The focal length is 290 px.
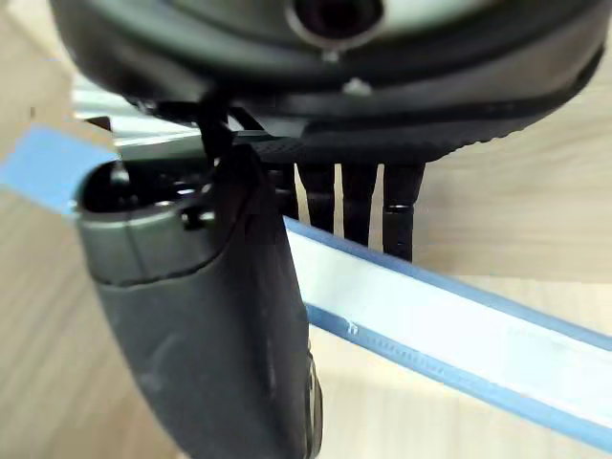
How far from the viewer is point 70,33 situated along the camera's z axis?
0.04 m

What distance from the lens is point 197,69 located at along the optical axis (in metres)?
0.04

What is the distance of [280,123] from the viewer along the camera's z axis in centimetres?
6.1

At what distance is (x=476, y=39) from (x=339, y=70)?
0.02 metres

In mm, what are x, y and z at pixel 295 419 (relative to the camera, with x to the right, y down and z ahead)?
(-4, 46, 72)

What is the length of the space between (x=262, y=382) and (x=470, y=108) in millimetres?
70

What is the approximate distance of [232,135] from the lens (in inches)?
2.55

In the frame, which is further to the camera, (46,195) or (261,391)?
(46,195)

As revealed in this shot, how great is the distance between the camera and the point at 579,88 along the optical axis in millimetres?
59

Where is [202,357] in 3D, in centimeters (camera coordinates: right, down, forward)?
(-2.1, 2.3, 5.5)

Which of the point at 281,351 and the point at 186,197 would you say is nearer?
the point at 186,197

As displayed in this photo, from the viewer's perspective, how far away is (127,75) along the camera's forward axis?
0.151 ft

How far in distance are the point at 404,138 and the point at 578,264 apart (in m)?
0.34

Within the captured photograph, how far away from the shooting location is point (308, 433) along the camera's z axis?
0.08m

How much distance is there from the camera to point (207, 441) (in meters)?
0.06

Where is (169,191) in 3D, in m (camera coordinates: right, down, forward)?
(-0.027, -0.008, 0.054)

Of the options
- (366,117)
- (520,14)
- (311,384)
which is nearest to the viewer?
(520,14)

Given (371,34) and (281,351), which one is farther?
(281,351)

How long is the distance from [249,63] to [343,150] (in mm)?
36

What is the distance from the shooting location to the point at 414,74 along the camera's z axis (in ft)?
0.16

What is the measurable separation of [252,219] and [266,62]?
28 mm

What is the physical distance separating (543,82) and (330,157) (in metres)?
0.05

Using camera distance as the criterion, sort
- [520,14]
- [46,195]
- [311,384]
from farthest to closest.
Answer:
[46,195], [311,384], [520,14]
